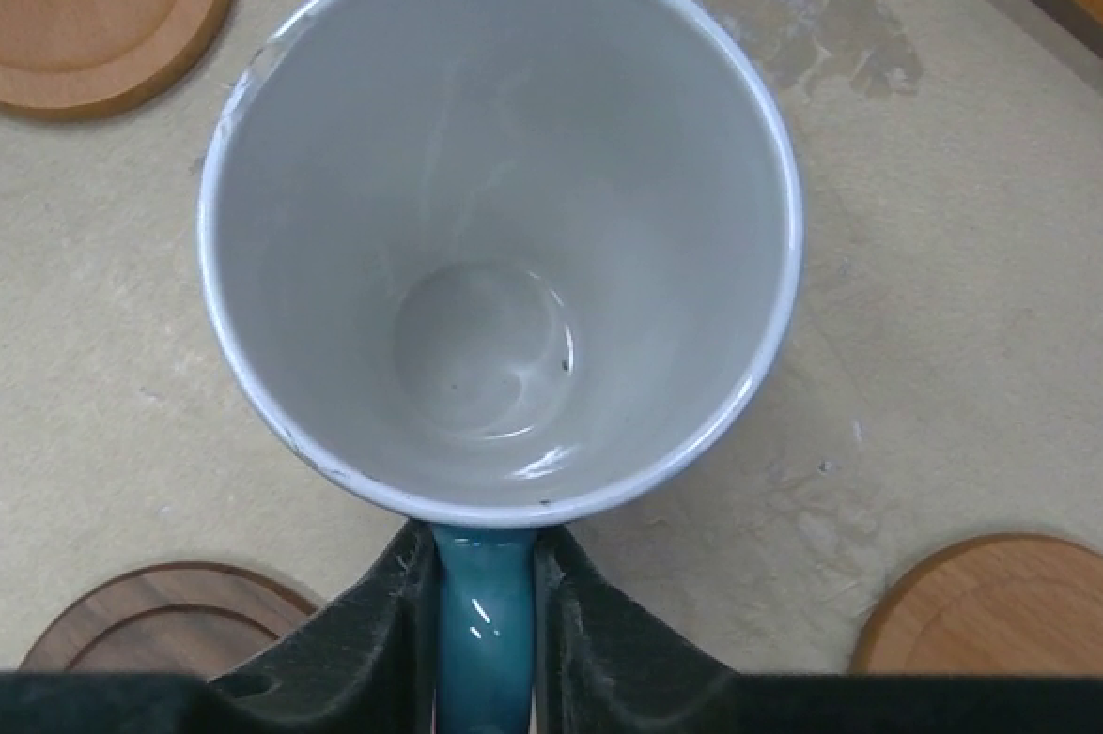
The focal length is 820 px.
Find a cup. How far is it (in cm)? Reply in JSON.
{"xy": [502, 207], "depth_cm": 16.4}
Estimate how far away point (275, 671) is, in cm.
7.8
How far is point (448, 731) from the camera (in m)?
0.118
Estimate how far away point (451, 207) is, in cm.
16.2
